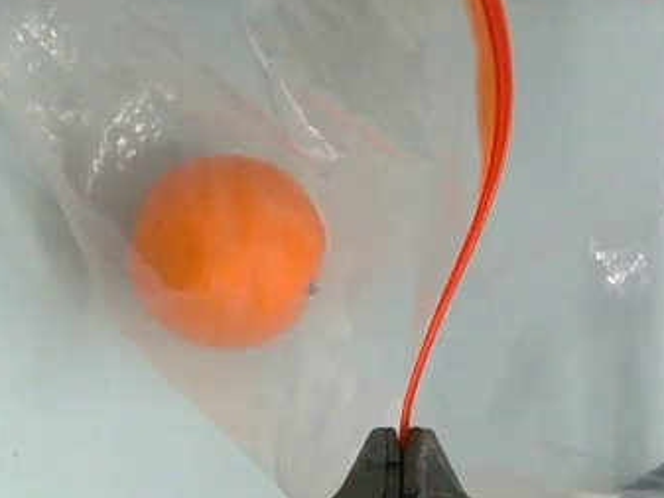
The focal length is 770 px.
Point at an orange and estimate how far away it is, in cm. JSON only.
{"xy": [231, 233], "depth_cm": 30.4}
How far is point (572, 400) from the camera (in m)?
0.595
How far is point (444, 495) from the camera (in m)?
0.109
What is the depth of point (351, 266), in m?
0.409
